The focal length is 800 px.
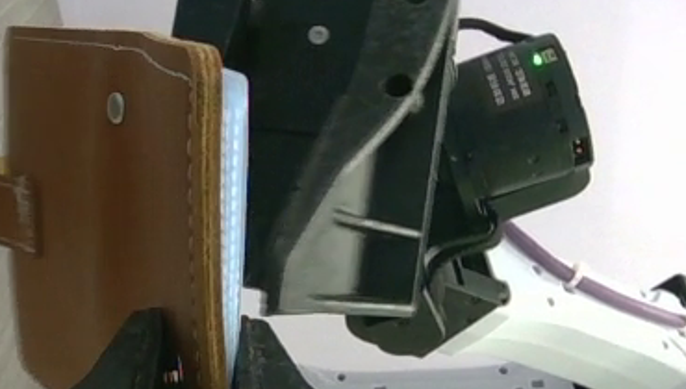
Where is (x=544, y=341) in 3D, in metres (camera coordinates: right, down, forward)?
(0.103, 0.078, 0.438)

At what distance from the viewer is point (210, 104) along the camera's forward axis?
0.373 feet

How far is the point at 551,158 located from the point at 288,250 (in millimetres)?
176

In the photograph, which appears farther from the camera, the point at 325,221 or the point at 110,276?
the point at 325,221

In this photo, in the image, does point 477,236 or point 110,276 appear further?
point 477,236

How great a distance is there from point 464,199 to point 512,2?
0.459 metres

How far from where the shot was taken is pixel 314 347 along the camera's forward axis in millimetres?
888

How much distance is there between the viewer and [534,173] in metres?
0.331

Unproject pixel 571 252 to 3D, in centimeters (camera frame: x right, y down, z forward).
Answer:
(23.2, 6.2, 87.5)

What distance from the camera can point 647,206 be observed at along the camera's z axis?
0.865m

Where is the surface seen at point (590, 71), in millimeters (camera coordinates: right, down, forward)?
(223, -113, 791)

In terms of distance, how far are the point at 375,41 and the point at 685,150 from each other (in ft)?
2.258

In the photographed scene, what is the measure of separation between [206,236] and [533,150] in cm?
22.8

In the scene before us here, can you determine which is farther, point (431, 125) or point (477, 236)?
point (477, 236)

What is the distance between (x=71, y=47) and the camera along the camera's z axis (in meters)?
0.157

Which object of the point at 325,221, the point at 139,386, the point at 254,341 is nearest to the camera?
the point at 139,386

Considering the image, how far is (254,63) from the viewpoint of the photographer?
253 mm

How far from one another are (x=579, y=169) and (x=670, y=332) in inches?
7.82

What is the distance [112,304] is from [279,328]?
0.732 m

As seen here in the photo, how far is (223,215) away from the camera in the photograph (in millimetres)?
117

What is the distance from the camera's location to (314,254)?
19.5 centimetres

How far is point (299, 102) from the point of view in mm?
249

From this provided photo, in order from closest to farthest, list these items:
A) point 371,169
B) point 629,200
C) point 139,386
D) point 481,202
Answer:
point 139,386 → point 371,169 → point 481,202 → point 629,200
